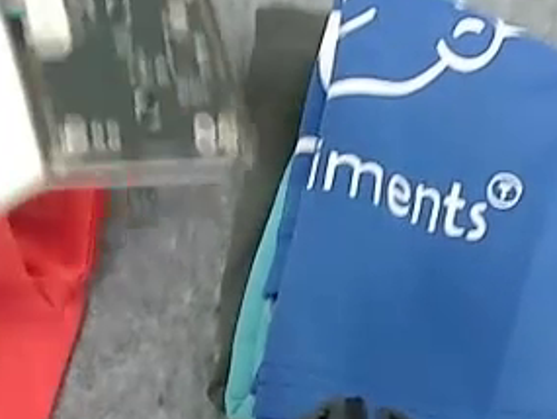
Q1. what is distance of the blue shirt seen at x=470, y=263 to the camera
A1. Approximately 29 centimeters.

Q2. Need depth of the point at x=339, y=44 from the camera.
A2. Approximately 31 centimeters.

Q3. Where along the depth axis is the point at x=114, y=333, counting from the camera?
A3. 31 centimeters, roughly.

